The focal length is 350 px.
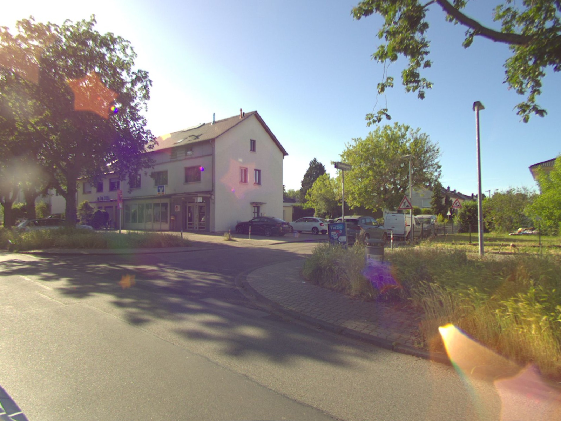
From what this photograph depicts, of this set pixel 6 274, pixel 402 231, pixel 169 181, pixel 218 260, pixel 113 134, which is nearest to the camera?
pixel 6 274

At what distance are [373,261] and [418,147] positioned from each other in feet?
122

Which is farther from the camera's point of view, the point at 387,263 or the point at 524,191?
the point at 524,191

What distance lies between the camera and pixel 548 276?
4.89m

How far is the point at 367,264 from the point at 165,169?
91.6ft

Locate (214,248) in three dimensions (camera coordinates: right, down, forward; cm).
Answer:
(-338, 187, 1769)

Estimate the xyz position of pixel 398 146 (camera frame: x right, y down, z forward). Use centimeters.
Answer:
(1348, -713, 4079)

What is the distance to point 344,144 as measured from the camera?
41.2 meters

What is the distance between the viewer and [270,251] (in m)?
15.5

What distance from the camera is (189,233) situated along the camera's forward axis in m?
26.9

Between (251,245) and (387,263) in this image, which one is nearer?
(387,263)

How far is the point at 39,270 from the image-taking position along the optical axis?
9.70m

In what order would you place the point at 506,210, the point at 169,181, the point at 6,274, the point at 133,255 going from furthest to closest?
the point at 169,181
the point at 506,210
the point at 133,255
the point at 6,274

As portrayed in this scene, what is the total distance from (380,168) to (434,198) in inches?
1313

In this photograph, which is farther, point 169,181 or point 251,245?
point 169,181

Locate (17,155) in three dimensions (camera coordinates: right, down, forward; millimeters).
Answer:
(-17193, -3446, 22036)

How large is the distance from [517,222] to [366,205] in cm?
2096

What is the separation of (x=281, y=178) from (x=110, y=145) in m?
19.5

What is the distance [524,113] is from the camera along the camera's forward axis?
7804mm

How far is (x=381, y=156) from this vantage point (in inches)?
1596

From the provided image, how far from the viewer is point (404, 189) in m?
44.2

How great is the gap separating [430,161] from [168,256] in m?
36.8

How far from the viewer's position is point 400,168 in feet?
145
